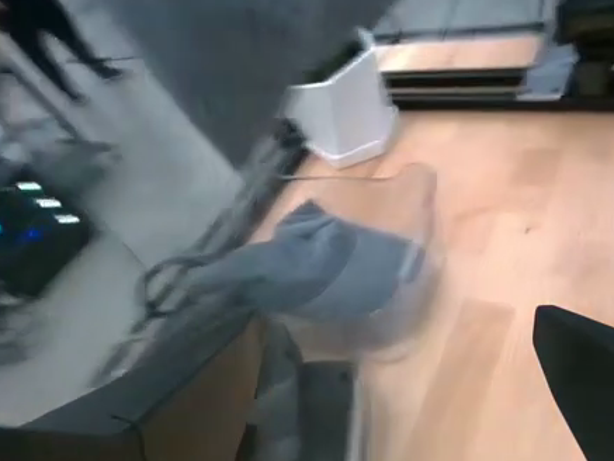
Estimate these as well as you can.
Q1. What is the Euclidean distance between the point at (416, 217) and the point at (169, 405) in m? A rough figure will do.
A1. 0.49

Q2. Let me know the depth of the point at (66, 345). Measure in m. A rough figure will do.
A2. 1.98

Q3. The point at (138, 397) or the point at (287, 308), farther from camera?
A3. point at (287, 308)

Q4. The point at (416, 217) farther than the point at (169, 405) by in m? A rough figure will do.
A4. 0.46

Q5. how far between the point at (138, 397) and the point at (61, 262)
Measure in m. A rough figure will do.
A5. 2.57

Q6. please estimate depth for the point at (357, 212)
Measure in m. A rough figure will do.
A6. 0.57

Q7. So how far away from us is the point at (61, 262) in this picture in m? A rough figure will do.
A7. 2.35

